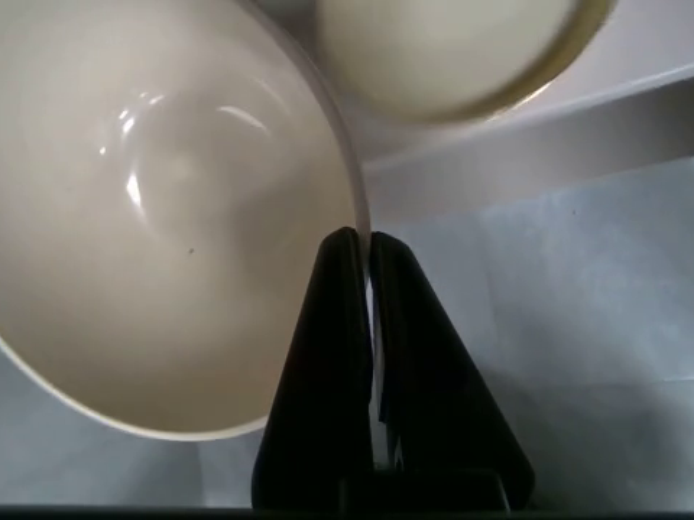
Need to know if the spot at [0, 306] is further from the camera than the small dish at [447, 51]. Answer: no
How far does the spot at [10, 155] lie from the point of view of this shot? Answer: 16.6 cm
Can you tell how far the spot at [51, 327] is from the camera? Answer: 17.0 cm
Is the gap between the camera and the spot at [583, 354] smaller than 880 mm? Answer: yes
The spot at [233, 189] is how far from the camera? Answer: 18.8 cm
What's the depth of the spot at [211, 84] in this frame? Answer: 17.2 cm
